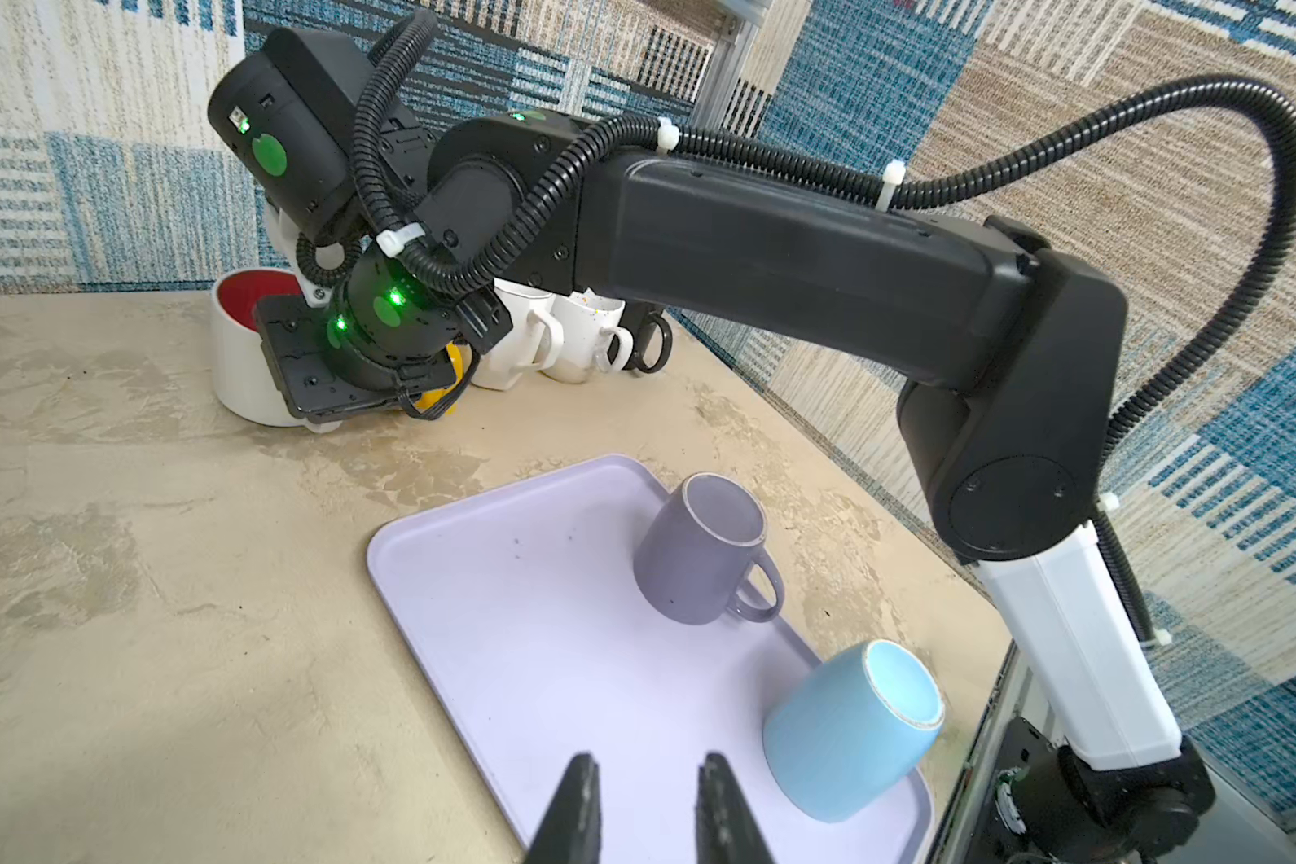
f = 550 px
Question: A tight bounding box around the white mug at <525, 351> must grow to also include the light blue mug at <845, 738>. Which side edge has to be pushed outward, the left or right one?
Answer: right

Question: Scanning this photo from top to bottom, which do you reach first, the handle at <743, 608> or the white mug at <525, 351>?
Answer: the white mug

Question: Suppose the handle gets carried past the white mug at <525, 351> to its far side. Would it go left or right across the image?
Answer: left

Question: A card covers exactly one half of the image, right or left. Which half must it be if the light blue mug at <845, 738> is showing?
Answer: left

